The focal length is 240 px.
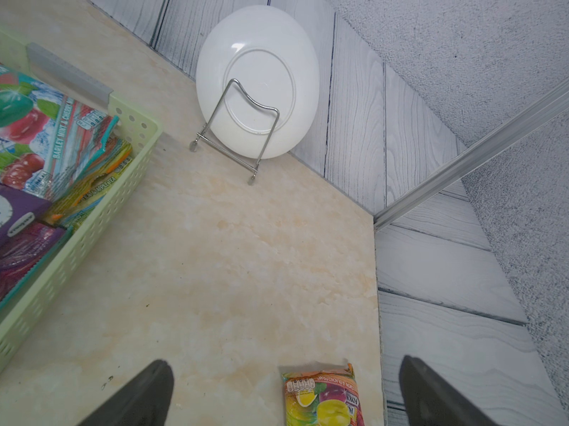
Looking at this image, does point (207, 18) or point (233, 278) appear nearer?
point (233, 278)

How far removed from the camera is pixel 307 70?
381mm

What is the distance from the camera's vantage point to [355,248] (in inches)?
21.33

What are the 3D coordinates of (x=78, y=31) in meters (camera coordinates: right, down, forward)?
(-0.348, -0.286, 0.426)

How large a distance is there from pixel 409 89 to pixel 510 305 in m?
0.41

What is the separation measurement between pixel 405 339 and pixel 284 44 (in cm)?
54.1

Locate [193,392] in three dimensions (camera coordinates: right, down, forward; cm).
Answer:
(-9.9, 18.3, 25.1)

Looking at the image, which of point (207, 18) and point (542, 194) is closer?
point (542, 194)

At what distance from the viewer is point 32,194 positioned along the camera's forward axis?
218 millimetres

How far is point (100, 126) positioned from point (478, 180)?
0.69m

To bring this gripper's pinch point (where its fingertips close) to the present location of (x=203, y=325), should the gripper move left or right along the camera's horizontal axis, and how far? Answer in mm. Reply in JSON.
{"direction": "left", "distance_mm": 102}

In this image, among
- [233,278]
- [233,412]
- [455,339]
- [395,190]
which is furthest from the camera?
[395,190]

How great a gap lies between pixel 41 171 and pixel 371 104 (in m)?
0.53

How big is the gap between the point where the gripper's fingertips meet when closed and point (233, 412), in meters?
0.24

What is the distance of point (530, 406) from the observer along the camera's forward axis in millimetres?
290

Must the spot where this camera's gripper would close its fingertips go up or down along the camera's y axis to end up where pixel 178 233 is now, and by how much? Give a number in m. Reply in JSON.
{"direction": "up", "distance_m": 0.028}

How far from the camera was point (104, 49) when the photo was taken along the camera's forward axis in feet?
1.43

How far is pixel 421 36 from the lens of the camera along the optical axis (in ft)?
1.50

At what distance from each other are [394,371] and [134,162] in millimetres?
539

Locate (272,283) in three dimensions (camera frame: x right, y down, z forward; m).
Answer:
(-0.019, 0.107, 0.376)

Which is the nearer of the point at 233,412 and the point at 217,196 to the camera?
the point at 233,412

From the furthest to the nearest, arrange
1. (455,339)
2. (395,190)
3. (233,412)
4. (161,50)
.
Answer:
(395,190), (161,50), (455,339), (233,412)

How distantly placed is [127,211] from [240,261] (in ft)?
0.53

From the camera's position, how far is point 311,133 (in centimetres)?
57.9

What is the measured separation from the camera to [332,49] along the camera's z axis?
471 mm

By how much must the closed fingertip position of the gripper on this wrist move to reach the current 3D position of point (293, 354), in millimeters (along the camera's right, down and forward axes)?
(11, 135, 242)

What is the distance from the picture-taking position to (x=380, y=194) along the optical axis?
2.110 feet
